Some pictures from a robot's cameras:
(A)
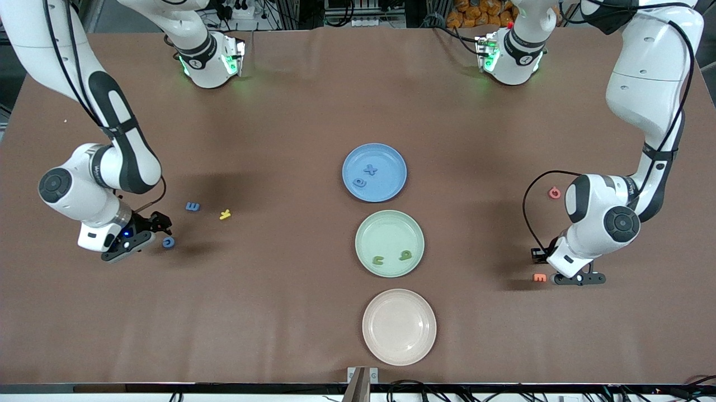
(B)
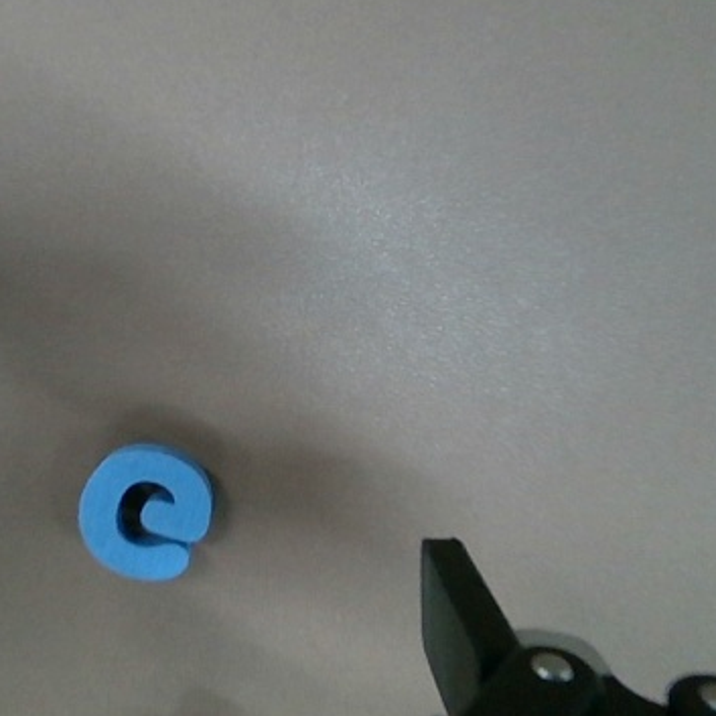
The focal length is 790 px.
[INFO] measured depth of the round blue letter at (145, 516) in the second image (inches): 7
